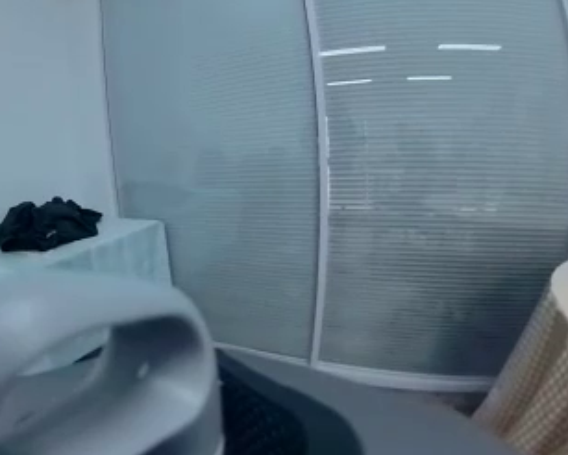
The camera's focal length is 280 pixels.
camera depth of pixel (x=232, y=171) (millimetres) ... 1190
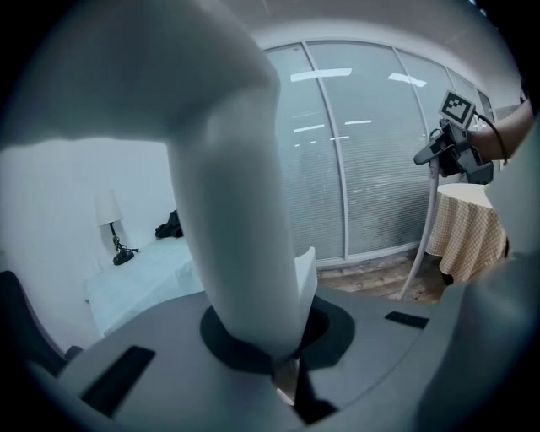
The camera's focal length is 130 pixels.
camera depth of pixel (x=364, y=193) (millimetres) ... 992
